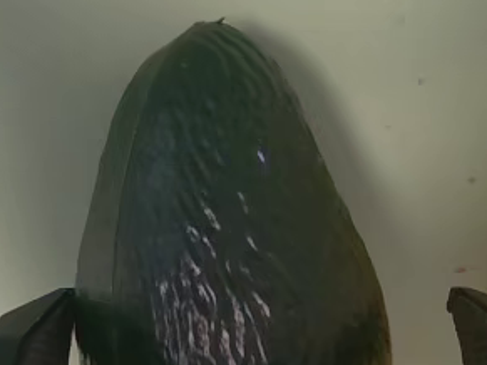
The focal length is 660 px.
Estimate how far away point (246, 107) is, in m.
0.112
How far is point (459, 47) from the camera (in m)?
0.150
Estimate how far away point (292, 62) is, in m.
0.146
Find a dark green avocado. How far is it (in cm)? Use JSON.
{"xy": [235, 323], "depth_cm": 10.6}
